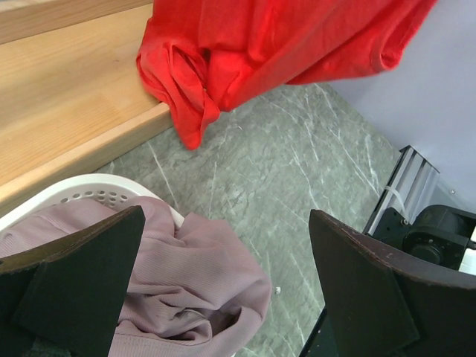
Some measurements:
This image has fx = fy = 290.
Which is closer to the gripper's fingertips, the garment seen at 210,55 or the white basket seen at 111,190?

the white basket

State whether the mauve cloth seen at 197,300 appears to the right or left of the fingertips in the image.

left

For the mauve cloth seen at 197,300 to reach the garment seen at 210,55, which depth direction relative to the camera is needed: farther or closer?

farther

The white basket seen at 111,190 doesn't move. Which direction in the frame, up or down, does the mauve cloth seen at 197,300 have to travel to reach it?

up

